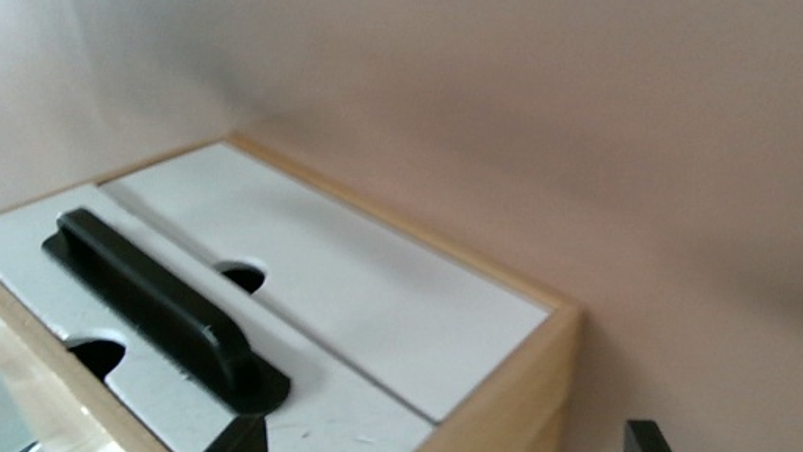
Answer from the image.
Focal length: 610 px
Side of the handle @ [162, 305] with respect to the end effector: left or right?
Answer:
left
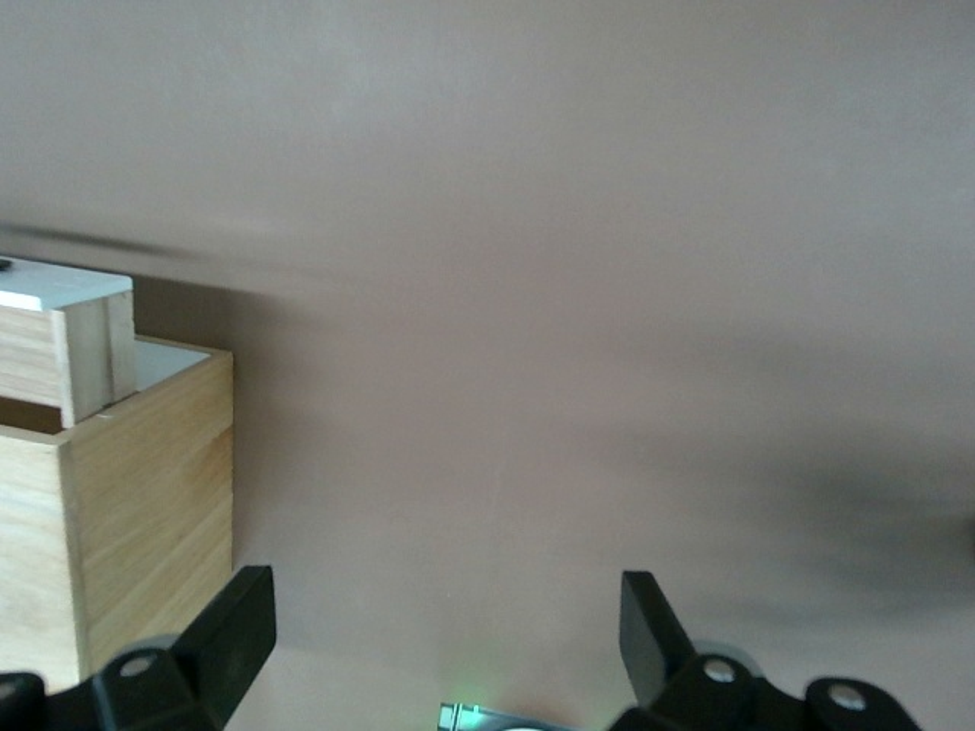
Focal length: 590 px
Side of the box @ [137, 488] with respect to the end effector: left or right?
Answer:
left
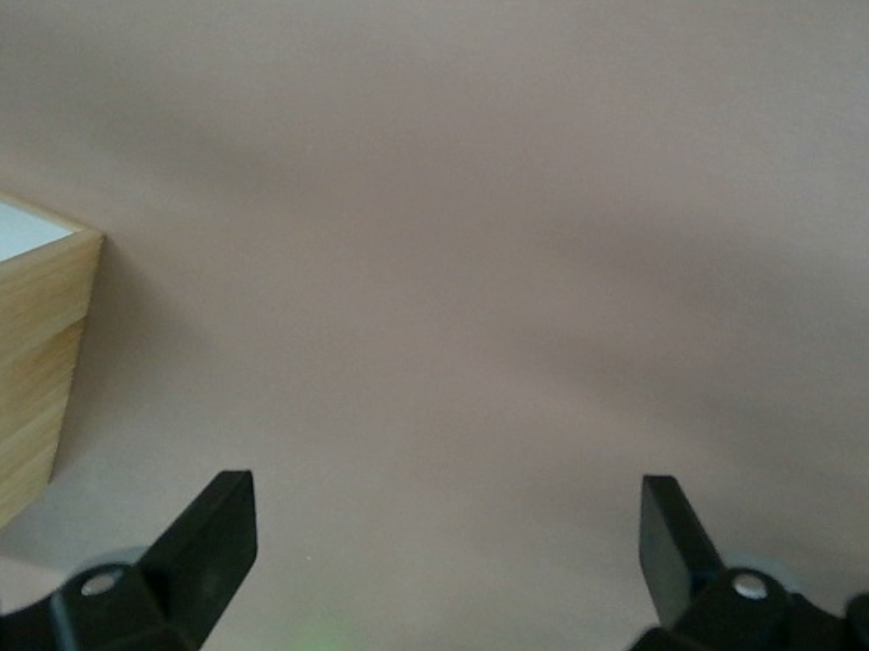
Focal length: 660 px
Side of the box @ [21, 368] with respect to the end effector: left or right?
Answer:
left
